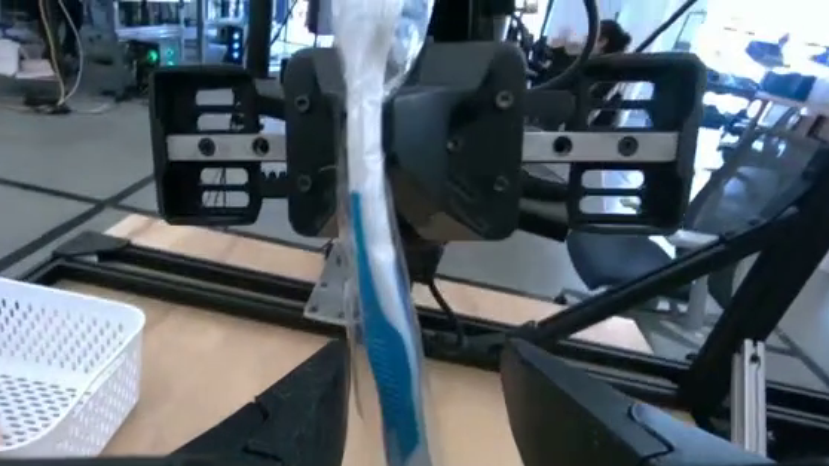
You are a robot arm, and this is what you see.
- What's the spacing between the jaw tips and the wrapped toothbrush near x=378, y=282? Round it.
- 1 in
